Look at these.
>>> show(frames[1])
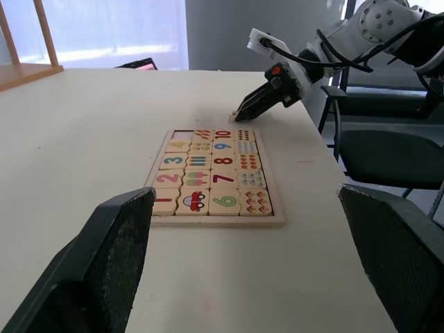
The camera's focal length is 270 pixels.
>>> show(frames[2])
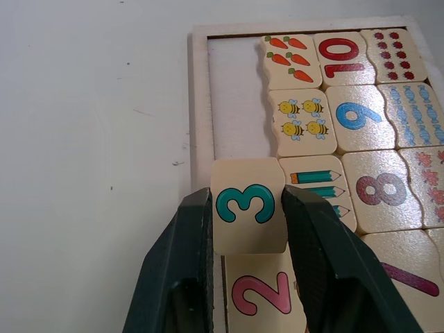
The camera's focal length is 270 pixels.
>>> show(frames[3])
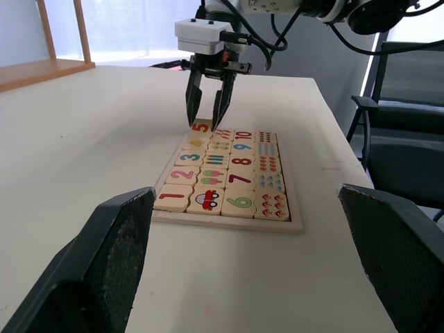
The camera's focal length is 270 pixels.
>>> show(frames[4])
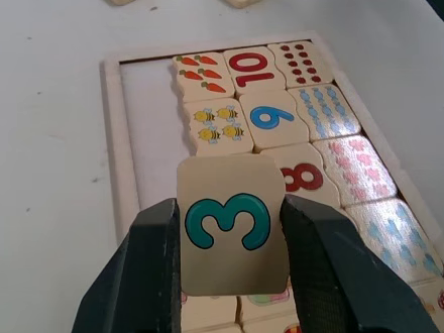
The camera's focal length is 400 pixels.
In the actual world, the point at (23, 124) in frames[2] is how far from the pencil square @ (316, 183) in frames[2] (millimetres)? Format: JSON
{"result_mm": 142}

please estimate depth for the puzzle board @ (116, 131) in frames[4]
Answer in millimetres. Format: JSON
{"result_mm": 189}

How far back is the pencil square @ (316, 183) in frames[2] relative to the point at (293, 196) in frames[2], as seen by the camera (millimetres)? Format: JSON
{"result_mm": 30}

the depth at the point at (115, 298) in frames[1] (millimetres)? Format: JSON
{"result_mm": 67}

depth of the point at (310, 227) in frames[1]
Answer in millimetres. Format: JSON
{"result_mm": 227}

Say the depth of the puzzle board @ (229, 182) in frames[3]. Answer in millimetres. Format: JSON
{"result_mm": 262}

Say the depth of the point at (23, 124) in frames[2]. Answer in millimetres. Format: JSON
{"result_mm": 133}

